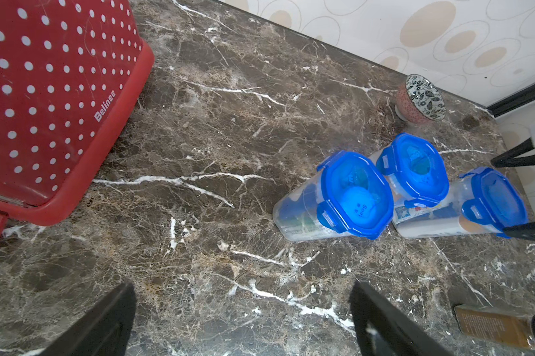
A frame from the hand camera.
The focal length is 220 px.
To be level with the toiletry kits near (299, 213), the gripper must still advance 16 cm.
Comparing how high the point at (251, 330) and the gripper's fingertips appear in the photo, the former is lower.
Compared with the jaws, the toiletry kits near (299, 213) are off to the right.
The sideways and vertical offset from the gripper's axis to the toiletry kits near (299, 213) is 7 cm right and 8 cm down.
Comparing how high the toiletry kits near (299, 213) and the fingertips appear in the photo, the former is higher.
